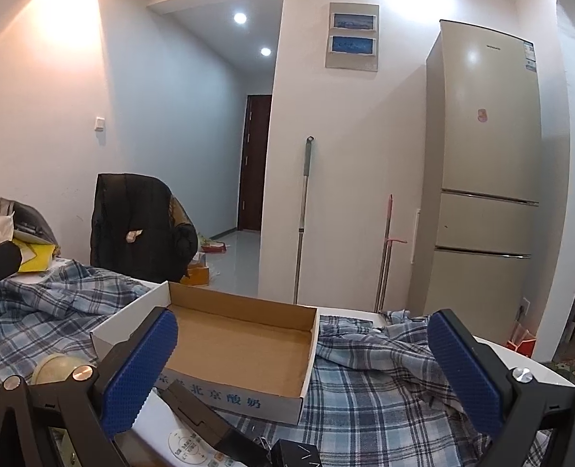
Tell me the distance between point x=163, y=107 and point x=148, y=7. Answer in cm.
101.2cm.
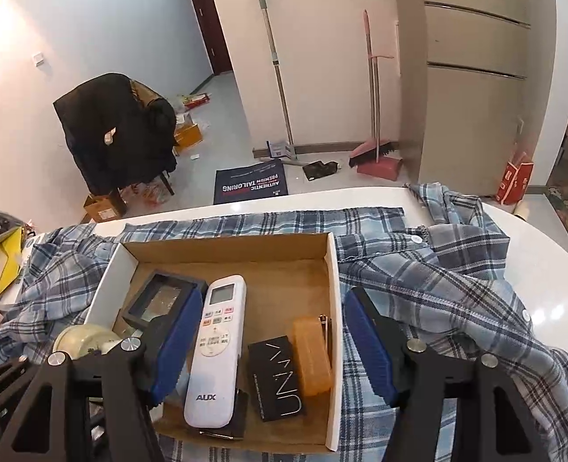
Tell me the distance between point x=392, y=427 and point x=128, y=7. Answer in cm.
329.8cm.
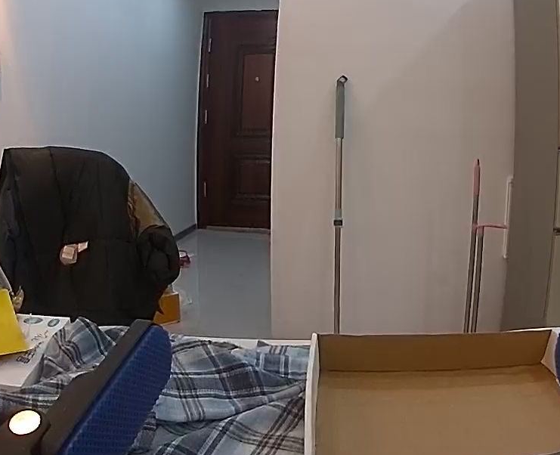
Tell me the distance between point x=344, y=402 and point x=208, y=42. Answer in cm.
453.3cm.
